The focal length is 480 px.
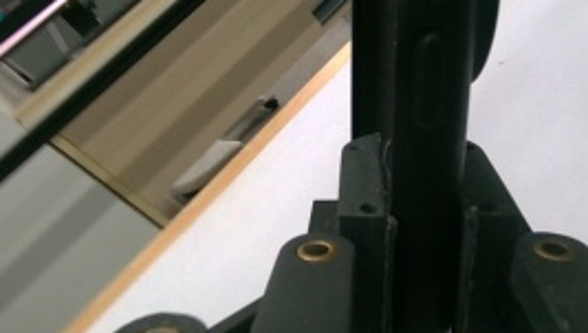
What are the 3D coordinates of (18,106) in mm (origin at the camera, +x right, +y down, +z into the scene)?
(-733, -163, 1392)

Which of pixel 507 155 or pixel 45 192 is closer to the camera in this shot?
pixel 507 155

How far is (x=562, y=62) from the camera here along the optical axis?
0.263 m

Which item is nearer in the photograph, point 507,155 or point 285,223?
point 507,155

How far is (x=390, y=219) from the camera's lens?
79mm

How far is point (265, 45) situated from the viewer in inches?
59.92

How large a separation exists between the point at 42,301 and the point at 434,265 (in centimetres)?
155.7

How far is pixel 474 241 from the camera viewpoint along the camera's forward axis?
74 millimetres

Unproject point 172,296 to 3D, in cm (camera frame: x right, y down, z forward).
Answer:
(-9.0, 9.8, 38.3)

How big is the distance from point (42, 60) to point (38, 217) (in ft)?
3.200

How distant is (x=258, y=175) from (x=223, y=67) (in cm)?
112.1

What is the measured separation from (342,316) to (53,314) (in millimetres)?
1584

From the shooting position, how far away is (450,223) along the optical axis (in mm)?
78

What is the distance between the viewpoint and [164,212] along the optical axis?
153.8 centimetres

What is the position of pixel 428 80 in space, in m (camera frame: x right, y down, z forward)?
(0.020, -0.013, 0.070)

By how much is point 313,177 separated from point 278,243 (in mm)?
58

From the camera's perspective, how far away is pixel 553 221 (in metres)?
0.198

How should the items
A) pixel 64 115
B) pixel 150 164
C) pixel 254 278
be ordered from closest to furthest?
1. pixel 254 278
2. pixel 64 115
3. pixel 150 164

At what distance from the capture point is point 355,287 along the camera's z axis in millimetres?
66

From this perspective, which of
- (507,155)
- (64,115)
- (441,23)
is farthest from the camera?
(64,115)

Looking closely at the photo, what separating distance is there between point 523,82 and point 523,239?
0.238 m

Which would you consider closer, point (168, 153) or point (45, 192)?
point (45, 192)

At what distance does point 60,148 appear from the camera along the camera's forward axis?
1371 millimetres
